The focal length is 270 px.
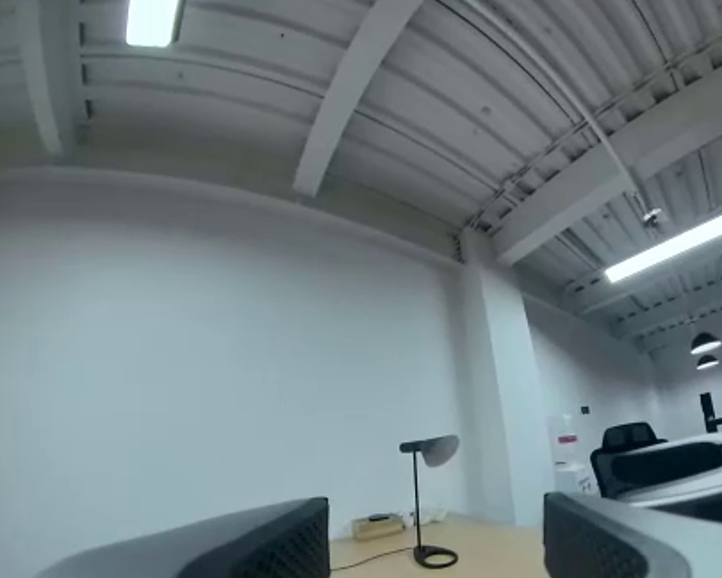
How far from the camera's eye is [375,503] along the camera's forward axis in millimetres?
1099

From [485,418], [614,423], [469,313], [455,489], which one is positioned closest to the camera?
[455,489]

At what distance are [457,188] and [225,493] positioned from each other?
2363mm

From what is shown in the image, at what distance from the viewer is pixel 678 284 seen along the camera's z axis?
231.8 cm

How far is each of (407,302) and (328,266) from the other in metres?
0.568

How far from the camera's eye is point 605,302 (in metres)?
2.472

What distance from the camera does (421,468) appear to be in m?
1.272

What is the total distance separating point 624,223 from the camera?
187.6cm

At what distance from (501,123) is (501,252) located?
0.998 meters

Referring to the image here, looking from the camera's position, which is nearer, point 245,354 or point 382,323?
point 245,354

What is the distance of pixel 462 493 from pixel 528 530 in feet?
2.095

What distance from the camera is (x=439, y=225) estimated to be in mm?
2272

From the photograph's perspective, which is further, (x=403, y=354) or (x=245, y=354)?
(x=403, y=354)

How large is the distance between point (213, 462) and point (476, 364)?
1.675 metres

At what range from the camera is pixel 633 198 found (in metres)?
1.644

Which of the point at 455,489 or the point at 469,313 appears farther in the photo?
the point at 469,313

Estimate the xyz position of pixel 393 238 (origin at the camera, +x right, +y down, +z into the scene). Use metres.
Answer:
(0.220, -0.367, 1.974)

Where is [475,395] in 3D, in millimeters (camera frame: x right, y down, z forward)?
(777, 721, 1640)

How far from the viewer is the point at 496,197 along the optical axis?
1980 mm

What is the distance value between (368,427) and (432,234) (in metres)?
1.563

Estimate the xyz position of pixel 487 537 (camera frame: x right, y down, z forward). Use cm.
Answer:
(47.1, 100.6, 70.8)

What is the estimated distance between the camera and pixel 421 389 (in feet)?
5.065

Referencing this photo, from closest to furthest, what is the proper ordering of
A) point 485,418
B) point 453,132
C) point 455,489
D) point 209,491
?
point 209,491
point 455,489
point 485,418
point 453,132
